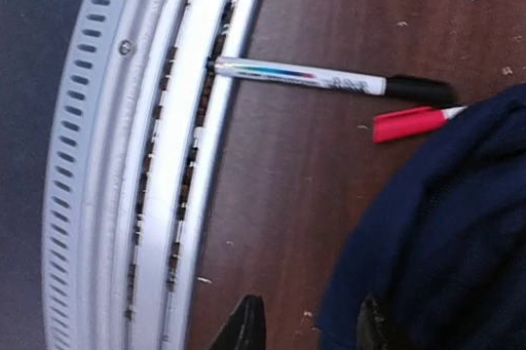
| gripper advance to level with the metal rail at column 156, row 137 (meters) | 0.120 |
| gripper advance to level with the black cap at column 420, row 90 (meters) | 0.115 |
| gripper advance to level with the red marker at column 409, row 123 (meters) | 0.107 |
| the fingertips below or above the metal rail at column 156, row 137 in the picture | below |
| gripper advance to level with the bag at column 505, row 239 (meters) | 0.032 |
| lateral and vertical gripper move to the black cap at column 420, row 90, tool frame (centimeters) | right 6.2 and up 2.9 |
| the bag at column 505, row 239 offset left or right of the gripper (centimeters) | right 8.2 |
